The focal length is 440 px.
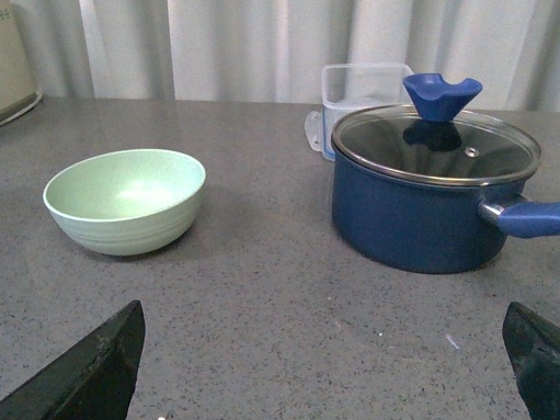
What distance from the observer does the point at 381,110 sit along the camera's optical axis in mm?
436

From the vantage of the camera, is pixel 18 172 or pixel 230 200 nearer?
pixel 230 200

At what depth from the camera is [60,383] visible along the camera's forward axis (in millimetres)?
71

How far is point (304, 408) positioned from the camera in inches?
9.92

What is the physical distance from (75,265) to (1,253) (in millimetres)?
75

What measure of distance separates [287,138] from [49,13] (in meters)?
0.48

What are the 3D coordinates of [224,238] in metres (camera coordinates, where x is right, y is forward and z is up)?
(-0.052, 0.405, -0.027)

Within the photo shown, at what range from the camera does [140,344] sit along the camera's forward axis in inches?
3.88

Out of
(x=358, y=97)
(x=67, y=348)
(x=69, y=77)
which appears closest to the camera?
(x=67, y=348)

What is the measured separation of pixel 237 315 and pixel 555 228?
21.9cm

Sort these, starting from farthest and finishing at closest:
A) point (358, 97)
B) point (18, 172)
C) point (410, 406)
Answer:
1. point (358, 97)
2. point (18, 172)
3. point (410, 406)

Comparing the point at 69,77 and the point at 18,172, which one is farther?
the point at 69,77

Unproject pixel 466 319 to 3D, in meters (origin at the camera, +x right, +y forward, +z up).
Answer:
(0.135, 0.314, -0.080)

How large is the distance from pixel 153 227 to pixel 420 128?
23.4cm

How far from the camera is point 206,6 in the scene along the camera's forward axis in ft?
2.31

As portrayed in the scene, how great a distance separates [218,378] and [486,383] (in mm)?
166

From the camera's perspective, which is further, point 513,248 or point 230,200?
point 230,200

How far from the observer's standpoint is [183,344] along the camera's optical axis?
0.29 meters

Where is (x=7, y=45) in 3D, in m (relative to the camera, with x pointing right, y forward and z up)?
(-0.428, 0.681, 0.258)

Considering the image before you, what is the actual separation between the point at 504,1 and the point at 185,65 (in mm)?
516

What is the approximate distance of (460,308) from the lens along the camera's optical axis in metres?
0.32

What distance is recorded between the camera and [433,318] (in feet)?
1.03

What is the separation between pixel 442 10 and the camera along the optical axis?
0.68 meters
